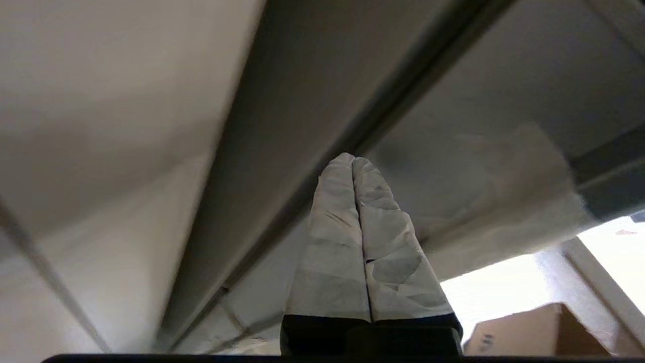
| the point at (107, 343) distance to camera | 0.455 meters |
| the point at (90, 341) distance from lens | 0.404 meters |
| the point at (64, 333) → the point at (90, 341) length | 0.090 meters |
